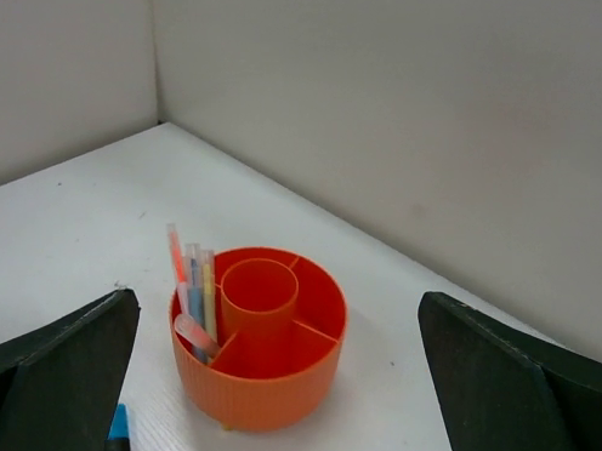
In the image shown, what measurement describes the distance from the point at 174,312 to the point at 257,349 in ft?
0.255

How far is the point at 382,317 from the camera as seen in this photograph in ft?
1.732

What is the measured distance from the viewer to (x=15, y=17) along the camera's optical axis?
600 millimetres

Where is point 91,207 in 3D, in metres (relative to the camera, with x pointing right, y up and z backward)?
(-0.284, 0.024, -0.634)

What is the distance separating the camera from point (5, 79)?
0.627m

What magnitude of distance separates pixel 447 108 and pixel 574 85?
11.7cm

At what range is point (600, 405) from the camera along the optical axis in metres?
0.066

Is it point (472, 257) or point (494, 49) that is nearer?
point (494, 49)

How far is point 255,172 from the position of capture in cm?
73.9

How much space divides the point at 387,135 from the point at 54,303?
41.7 cm

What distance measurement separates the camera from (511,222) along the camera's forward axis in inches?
20.10

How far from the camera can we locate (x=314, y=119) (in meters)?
0.624

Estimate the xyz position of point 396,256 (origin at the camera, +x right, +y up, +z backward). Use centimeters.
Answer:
(11.9, -3.9, -61.1)

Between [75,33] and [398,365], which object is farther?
[75,33]

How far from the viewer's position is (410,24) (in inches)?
19.15

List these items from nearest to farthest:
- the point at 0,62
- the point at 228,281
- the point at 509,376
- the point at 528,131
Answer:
the point at 509,376, the point at 228,281, the point at 528,131, the point at 0,62

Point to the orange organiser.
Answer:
(255, 371)

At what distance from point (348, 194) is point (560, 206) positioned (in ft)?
0.833
